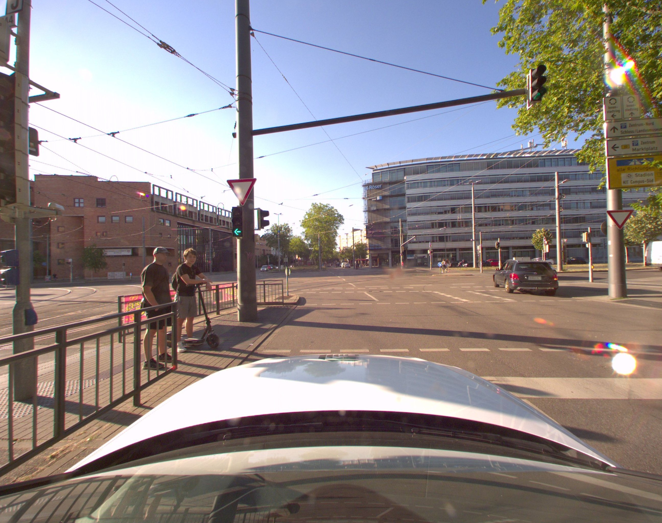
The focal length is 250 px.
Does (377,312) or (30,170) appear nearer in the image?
(30,170)

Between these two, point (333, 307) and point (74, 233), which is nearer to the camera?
point (333, 307)

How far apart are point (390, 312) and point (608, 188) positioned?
9656 millimetres

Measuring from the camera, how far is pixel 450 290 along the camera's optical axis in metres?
13.1

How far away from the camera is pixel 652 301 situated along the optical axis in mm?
8492

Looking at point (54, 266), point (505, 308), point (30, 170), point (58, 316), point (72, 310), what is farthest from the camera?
point (54, 266)

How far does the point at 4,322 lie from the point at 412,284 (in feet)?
60.1

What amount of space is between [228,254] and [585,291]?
80131mm

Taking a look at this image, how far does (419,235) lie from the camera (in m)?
59.0

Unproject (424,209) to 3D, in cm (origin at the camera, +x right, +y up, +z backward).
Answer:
(2105, 1183, -5880)

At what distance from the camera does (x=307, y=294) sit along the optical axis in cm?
1289

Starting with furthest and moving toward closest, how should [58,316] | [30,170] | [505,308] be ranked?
[58,316] > [505,308] > [30,170]

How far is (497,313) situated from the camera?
292 inches

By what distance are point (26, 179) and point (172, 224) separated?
221ft

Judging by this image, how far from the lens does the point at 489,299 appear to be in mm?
10147

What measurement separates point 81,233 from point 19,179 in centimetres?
7092

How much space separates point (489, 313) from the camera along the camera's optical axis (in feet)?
24.2

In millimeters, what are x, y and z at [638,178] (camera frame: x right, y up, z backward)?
(11435, 3048, -9355)

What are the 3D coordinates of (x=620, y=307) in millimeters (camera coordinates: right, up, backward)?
(9140, -1493, -7938)

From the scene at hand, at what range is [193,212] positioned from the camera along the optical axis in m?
66.4

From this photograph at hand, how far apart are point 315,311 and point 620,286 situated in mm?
15885

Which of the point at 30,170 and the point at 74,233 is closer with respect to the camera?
the point at 30,170

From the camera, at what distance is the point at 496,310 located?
25.7 ft
